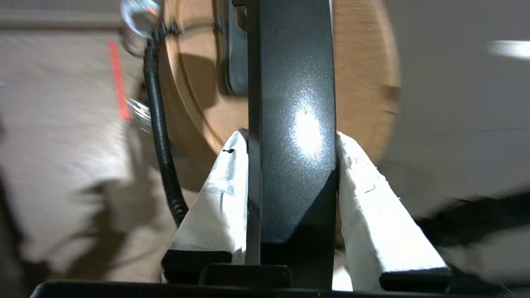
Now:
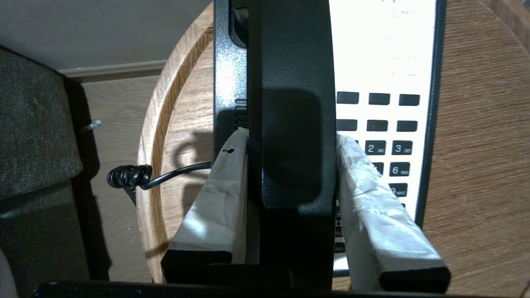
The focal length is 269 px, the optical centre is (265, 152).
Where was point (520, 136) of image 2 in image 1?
[370, 41]
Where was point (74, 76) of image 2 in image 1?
out of view
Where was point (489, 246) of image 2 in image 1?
[363, 102]
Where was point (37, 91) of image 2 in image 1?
out of view
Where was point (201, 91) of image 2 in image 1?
out of view
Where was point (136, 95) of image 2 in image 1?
[47, 53]
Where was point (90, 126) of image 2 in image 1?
out of view
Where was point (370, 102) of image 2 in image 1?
out of view
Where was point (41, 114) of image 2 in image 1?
out of view
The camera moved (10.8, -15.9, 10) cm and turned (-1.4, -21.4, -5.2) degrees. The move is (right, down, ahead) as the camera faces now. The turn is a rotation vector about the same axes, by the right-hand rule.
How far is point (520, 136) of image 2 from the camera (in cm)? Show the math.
Match in image 1: (370, 41)
Lens distortion: small
Without the rotation = (370, 41) rotated by (1.4, 21.4, 5.2) degrees = (530, 19)
Shift in y = 19 − 136 = -117 px
Pixels from centre = 19 − 152 = -133 px
Depth = (focal length × move down − pixels from centre × move ahead) / shift = (269 × (-15.9) − (-133) × 10) / (-117) = (-4277.1 − (-1330)) / (-117) = -2947.1 / (-117) = 25.2 cm
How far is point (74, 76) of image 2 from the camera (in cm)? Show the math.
Match in image 1: out of view, so can't triangulate
Estimated depth ≈ 68.5 cm
